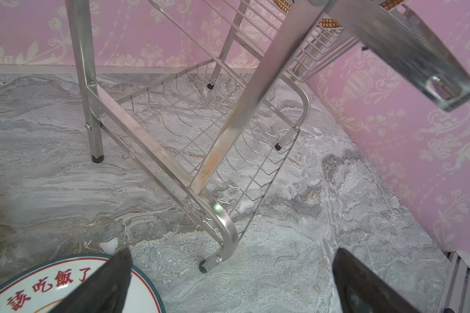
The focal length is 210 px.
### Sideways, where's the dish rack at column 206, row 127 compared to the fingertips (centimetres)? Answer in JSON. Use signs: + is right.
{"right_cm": -5}

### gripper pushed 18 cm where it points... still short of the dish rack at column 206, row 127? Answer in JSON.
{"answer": true}

